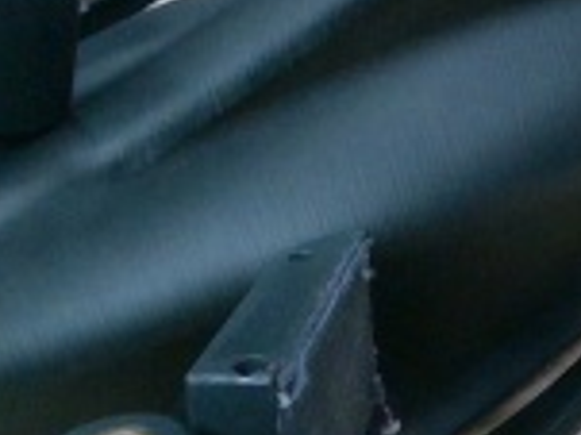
**Question:** What's the depth to the point at [448, 205]? No need to be exact.
**Answer:** 11 cm.

**Question:** From the camera, how far is the point at [63, 248]? No need to be exact.
**Answer:** 12 cm.

**Question:** Looking at this photo, what's the depth of the point at [59, 1]? No need to be exact.
**Answer:** 11 cm.

**Question:** Depth reading at the point at [51, 290]? No need to be exact.
**Answer:** 12 cm.

**Question:** What's the spatial distance between the point at [448, 205] and the point at [63, 248]? No need to be exact.
**Answer:** 5 cm.

**Question:** What's the camera depth reading for the point at [40, 194]? No need to be exact.
**Answer:** 12 cm.

**Question:** Is the camera more than 4.4 cm away from the point at [128, 128]?
**Answer:** Yes.

**Question:** Range to the point at [217, 209]? No need to be exact.
**Answer:** 10 cm.

